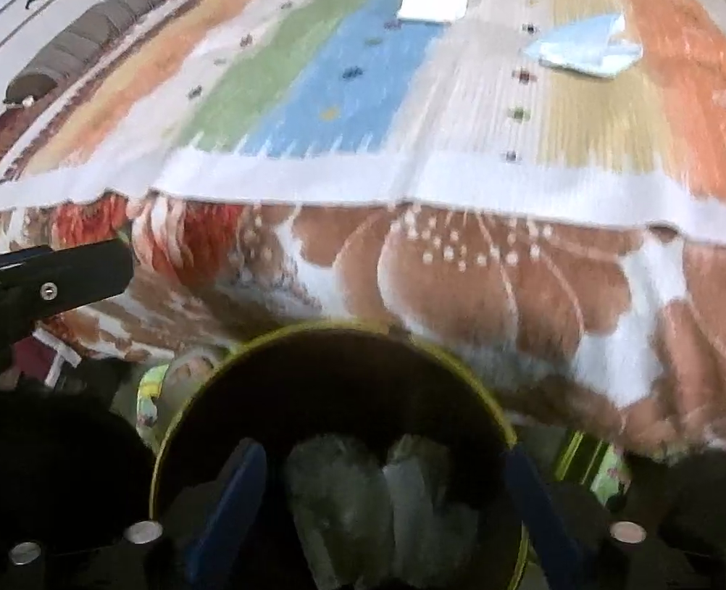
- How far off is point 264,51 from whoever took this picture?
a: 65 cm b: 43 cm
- b
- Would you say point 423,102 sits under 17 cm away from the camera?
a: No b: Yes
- a
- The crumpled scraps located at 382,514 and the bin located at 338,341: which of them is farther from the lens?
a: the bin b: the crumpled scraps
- b
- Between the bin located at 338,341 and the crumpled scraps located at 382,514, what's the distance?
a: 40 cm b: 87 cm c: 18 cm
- c
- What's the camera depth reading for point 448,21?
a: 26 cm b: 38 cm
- b
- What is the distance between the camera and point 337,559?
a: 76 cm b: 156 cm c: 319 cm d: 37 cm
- d
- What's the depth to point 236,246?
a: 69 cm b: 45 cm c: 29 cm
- c
